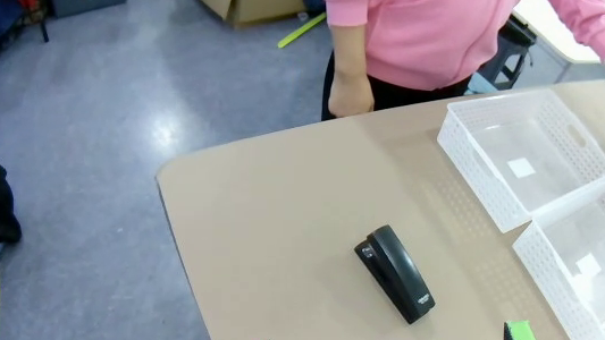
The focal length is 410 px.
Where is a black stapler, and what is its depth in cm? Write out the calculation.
Position in the image: (384, 254)
Edges: (369, 234), (425, 312)
Size in the image = √((425 - 369)² + (312 - 234)²) = 96 px
Actual size ≈ 11.1 cm
Distance = focal length × actual size / size in the image = 410 × 11.1 / 96 = 47.4 cm
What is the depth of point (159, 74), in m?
1.793
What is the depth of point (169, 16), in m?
2.054
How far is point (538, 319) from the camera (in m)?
0.538
